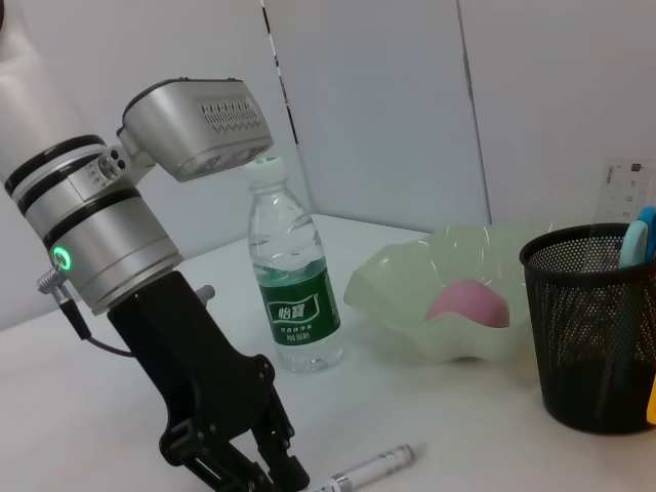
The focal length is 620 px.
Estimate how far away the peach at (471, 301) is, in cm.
47.2
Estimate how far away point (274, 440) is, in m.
0.346
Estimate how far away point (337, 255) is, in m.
0.803
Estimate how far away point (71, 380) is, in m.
0.610
